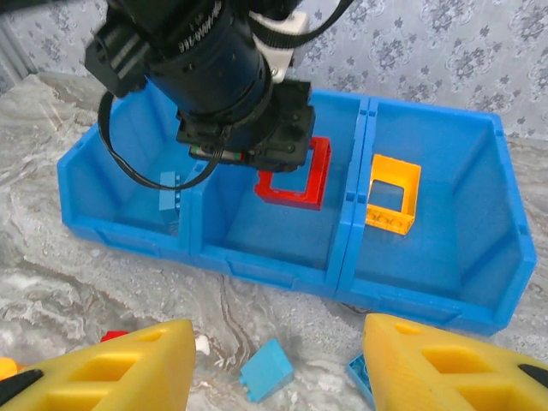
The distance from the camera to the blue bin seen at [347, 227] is 0.297 meters.
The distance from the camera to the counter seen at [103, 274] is 0.387 meters.
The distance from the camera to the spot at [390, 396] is 0.075 meters.
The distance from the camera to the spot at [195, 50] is 0.132 meters.
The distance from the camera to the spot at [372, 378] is 0.088 meters.
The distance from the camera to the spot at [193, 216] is 0.327 meters.
